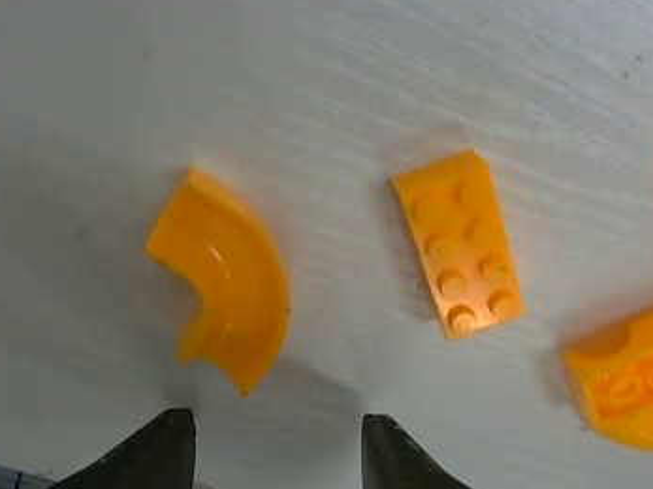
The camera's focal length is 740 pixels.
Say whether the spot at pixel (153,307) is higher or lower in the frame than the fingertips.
higher
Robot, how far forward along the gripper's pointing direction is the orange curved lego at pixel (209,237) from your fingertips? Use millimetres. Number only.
9
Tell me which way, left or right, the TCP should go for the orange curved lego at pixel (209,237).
left
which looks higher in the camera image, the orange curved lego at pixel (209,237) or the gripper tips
the orange curved lego at pixel (209,237)
